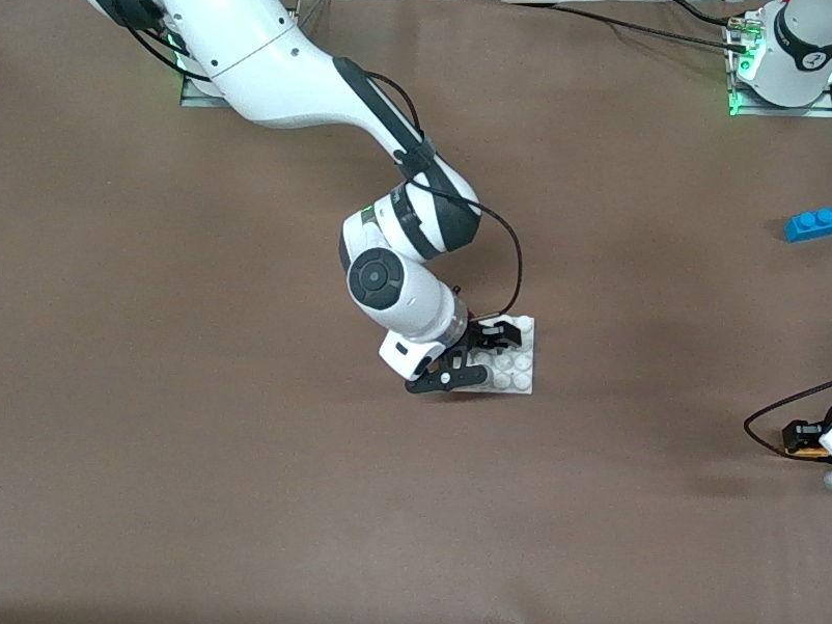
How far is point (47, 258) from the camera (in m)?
1.166
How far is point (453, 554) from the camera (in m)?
1.005
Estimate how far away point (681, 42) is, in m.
1.306
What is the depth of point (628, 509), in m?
1.030
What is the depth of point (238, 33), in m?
0.673
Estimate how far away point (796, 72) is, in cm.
119.4
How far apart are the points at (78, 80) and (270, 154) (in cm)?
41.5
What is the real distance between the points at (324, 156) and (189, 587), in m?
0.746
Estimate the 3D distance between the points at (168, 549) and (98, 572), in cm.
10.4
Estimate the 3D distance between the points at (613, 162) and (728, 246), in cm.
25.5
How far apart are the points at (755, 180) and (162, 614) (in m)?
1.187
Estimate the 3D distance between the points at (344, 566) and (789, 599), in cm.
65.0
